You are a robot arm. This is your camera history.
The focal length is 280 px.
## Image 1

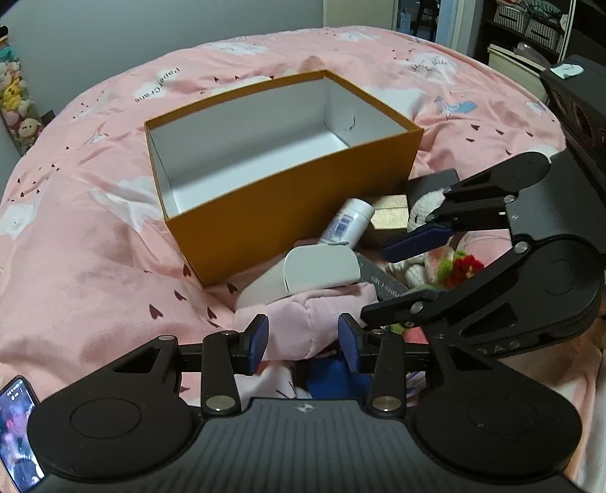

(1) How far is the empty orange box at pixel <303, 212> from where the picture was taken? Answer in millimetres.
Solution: 296 mm
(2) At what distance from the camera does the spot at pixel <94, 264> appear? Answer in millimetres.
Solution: 197 mm
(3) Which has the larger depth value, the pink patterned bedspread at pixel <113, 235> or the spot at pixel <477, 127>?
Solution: the spot at pixel <477, 127>
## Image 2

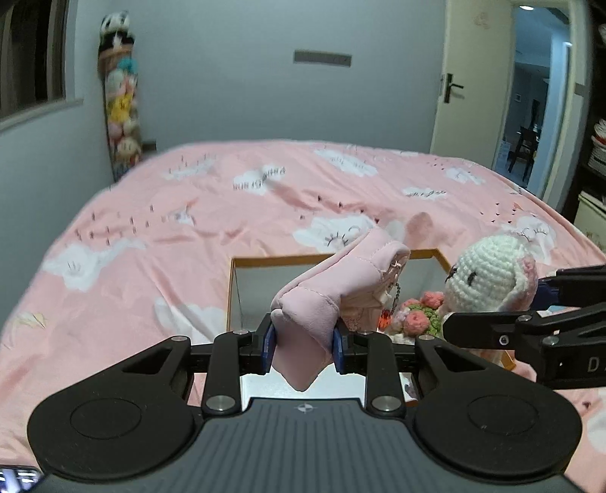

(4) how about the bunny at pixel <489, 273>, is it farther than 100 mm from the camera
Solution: yes
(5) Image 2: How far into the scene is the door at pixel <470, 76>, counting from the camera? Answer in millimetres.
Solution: 1721 mm
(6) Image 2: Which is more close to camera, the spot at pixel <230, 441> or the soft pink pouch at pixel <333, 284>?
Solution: the spot at pixel <230, 441>
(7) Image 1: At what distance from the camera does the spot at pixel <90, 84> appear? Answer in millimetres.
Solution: 1322 mm
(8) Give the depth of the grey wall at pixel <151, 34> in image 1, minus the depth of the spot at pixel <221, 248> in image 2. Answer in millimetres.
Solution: 802 mm
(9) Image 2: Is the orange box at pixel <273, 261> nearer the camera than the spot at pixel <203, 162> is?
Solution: yes
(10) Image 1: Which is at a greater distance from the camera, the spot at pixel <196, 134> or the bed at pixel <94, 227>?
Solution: the spot at pixel <196, 134>
